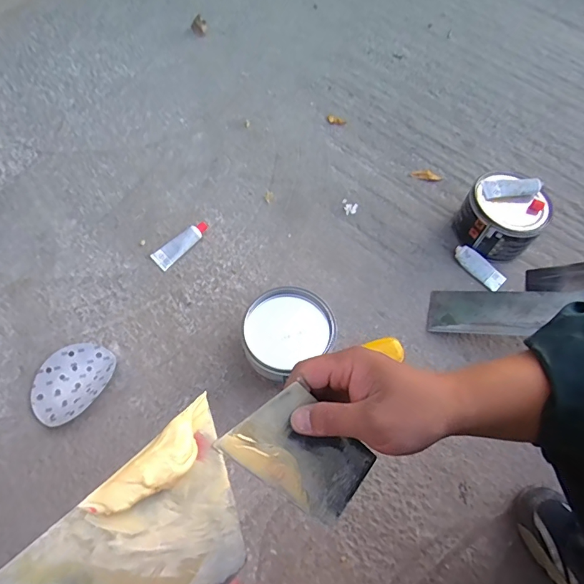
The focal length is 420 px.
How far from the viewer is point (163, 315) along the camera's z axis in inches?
30.81

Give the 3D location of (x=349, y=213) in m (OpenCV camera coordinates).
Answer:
(0.123, -0.168, 0.902)

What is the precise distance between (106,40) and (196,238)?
755mm

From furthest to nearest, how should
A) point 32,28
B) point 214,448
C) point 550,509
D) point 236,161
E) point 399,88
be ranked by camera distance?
point 32,28 > point 399,88 > point 236,161 > point 550,509 > point 214,448

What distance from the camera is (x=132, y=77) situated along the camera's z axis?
1.107 m

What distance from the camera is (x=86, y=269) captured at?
826mm

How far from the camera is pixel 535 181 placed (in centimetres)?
80.7

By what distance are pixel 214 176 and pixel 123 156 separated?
22.2cm

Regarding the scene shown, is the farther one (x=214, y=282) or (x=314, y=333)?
(x=214, y=282)

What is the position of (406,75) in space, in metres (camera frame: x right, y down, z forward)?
(0.305, -0.577, 1.118)

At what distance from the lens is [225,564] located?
27.8 cm

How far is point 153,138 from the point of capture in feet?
3.274

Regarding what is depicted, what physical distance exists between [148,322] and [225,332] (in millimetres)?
144

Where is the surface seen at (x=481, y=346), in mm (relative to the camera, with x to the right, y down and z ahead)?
(346, 100, 766)

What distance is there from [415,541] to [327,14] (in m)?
1.365

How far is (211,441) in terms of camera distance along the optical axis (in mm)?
290

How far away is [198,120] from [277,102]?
21.1 cm

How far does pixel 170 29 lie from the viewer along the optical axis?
1211 mm

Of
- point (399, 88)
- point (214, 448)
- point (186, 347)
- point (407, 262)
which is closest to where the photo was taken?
point (214, 448)

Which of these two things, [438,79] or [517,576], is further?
[438,79]

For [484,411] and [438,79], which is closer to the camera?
[484,411]

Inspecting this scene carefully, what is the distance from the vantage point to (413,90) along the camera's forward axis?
1.095m

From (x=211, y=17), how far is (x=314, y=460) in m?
1.323
